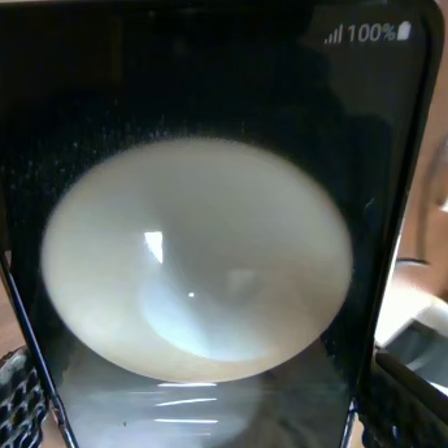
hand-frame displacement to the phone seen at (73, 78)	1.9 centimetres to the left, 6.4 centimetres up, 0.8 centimetres back
